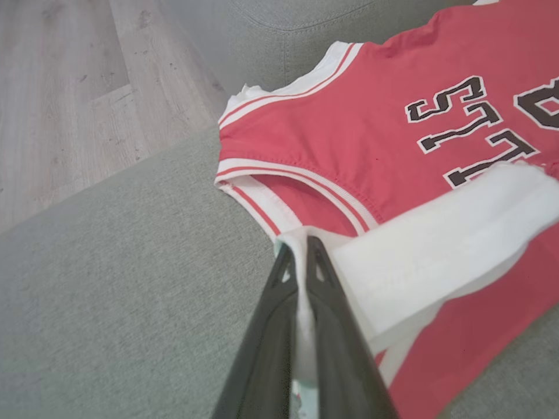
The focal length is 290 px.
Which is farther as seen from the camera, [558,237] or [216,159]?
[216,159]

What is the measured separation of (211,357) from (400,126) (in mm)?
195

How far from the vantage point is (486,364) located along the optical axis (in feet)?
0.405

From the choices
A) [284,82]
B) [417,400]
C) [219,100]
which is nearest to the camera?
[417,400]

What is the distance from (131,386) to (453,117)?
0.267 m

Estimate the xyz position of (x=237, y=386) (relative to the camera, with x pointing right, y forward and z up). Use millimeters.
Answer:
(-8, 56, -36)

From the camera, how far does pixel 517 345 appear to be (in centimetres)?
12.4

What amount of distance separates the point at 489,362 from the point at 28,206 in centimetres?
98.8

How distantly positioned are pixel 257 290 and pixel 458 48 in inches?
10.33

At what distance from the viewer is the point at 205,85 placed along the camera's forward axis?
34.18 inches

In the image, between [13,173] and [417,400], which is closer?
[417,400]

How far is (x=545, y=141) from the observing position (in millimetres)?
169

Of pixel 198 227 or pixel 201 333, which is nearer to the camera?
pixel 201 333

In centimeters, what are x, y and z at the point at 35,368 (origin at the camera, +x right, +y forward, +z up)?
(-15.2, 17.6, -9.9)

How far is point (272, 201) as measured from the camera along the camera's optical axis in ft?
0.634

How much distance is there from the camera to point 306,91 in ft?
0.823

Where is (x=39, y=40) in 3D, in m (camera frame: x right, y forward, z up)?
(-0.969, 1.194, 0.684)

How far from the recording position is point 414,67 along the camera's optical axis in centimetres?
23.7

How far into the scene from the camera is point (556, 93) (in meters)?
0.187

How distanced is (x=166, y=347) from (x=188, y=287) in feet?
0.114

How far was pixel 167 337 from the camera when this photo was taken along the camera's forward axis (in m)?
0.165

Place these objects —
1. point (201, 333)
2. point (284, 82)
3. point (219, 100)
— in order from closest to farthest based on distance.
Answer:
point (201, 333) → point (284, 82) → point (219, 100)

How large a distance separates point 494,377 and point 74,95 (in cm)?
121.6
